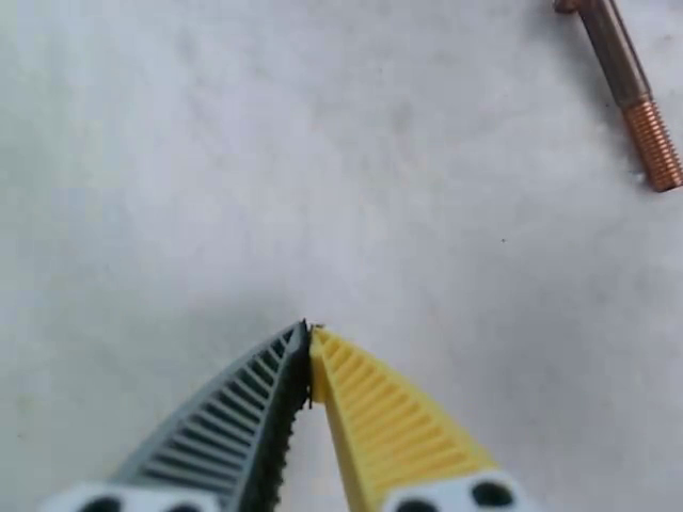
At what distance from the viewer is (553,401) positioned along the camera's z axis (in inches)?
5.47

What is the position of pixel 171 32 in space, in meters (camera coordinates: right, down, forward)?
(-0.057, -0.075, 0.162)

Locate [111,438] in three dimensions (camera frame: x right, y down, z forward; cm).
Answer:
(-6.6, 5.2, 13.9)

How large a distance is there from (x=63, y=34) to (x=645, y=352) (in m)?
0.211

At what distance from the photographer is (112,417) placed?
140 millimetres

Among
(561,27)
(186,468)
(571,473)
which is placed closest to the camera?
(186,468)

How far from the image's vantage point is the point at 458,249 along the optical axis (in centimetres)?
14.7

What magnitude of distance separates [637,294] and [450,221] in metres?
0.059

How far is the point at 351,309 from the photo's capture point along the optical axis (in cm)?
14.5

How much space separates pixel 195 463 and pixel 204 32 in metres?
0.139

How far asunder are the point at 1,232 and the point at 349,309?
0.366 feet

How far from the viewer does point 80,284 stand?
147mm

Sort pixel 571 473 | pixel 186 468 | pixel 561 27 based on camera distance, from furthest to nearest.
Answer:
pixel 561 27 > pixel 571 473 > pixel 186 468

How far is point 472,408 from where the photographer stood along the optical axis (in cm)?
13.9

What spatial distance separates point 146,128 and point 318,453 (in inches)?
4.49

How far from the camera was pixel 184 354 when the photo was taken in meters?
0.143

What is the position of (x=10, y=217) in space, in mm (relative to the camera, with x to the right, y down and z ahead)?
(-104, -12, 152)

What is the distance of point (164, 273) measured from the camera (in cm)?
14.8

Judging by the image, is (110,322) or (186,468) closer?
(186,468)

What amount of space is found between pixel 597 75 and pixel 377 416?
0.438 feet

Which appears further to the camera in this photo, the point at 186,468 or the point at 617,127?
the point at 617,127

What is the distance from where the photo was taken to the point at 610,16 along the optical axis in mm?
145
